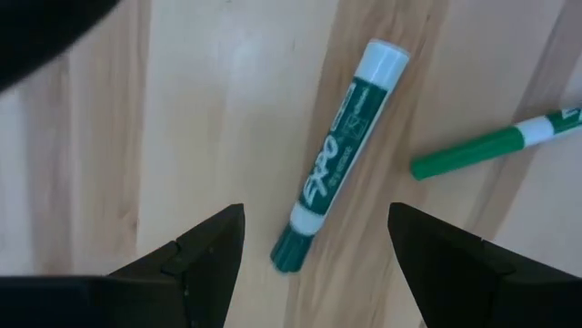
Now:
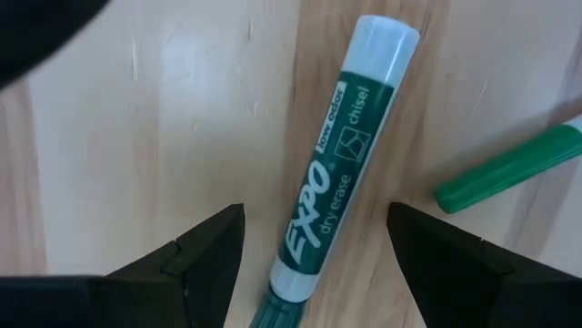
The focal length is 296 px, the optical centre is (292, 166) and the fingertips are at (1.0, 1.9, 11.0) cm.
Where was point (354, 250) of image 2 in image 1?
[354, 203]
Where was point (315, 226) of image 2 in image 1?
[324, 180]
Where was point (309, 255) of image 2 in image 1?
[318, 201]
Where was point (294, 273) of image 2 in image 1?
[306, 213]
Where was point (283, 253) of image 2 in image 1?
[301, 198]
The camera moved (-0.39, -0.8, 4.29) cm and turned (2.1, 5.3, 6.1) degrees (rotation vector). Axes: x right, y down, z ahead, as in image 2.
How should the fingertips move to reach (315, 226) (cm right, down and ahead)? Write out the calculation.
Same point in image 1: (324, 180)
Lens distortion: small
With the camera's turn undone = (324, 180) rotated by (-2.1, -5.3, -6.1) degrees = (298, 189)
Parallax in y = 189 - 226 = -37 px
Pixels from centre = 189 - 166 = 23 px
Depth = (focal length × move down - pixels from centre × move ahead) / parallax = (296 × (-0.8) - 23 × 4.29) / (-37) = (-236.8 - 98.67) / (-37) = -335.47 / (-37) = 9.1 cm
Right of the camera = (x - centre x) × depth / focal length = (315 - 292) × 9.1 / 296 = 0.7 cm
Down from the camera = (y - centre y) × depth / focal length = (226 - 166) × 9.1 / 296 = 1.8 cm
Offset = (right, down, depth) - fingertips = (0.7, 1.8, 9.1) - (1.0, 1.9, 11.0) = (-0.3, -0.1, -1.9) cm
Between the fingers? yes
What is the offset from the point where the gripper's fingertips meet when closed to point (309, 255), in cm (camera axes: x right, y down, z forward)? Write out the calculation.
Same point in image 1: (318, 201)
Lens distortion: small
With the camera's turn undone = (318, 201) rotated by (-2.1, -5.3, -6.1) degrees = (295, 210)
Parallax in y = 210 - 255 = -45 px
Pixels from centre = 210 - 166 = 44 px
Depth = (focal length × move down - pixels from centre × move ahead) / parallax = (296 × (-0.8) - 44 × 4.29) / (-45) = (-236.8 - 188.76) / (-45) = -425.56 / (-45) = 9.5 cm
Right of the camera = (x - centre x) × depth / focal length = (309 - 292) × 9.5 / 296 = 0.5 cm
Down from the camera = (y - centre y) × depth / focal length = (255 - 166) × 9.5 / 296 = 2.9 cm
Offset = (right, down, depth) - fingertips = (0.5, 2.9, 9.5) - (1.0, 1.9, 11.0) = (-0.5, 1.0, -1.5) cm
Between the fingers? yes
